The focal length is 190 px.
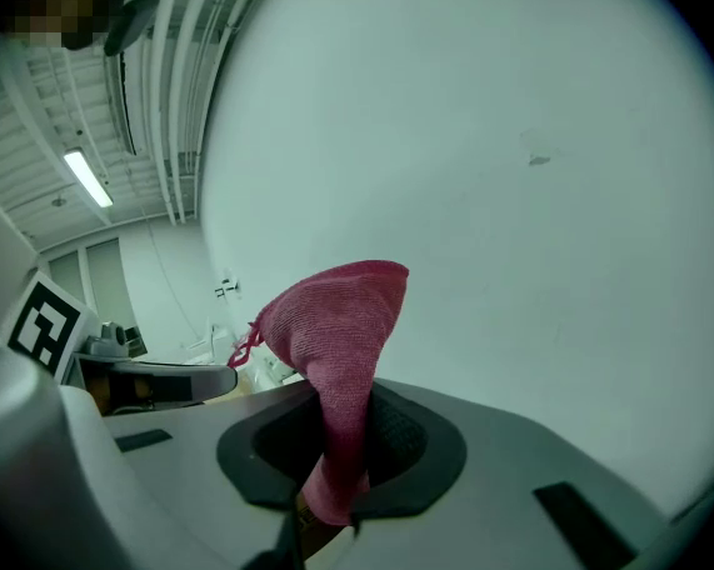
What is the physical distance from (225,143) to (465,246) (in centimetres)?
143.1

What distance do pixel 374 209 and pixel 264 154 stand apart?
0.544m

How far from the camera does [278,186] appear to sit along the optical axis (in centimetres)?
54.1

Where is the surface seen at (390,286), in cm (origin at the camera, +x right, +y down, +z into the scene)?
(1.9, 0.1, 10.6)

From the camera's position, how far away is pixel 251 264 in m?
0.941

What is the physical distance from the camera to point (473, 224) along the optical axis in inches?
8.94

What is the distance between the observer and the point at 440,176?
0.236 metres

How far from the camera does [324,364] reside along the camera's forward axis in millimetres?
84

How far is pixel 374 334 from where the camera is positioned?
0.095 meters

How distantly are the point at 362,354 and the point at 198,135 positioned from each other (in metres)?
2.441

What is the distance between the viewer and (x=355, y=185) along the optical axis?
340mm

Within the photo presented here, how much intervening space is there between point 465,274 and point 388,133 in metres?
0.258

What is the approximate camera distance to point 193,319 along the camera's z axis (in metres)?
2.547

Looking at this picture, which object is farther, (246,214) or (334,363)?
(246,214)

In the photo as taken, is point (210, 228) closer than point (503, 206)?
No

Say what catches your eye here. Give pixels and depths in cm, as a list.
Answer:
- pink cloth [340, 331]: 9.0 cm

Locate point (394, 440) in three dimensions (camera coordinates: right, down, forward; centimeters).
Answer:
(1.6, 6.5, 6.5)

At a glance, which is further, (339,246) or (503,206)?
(339,246)
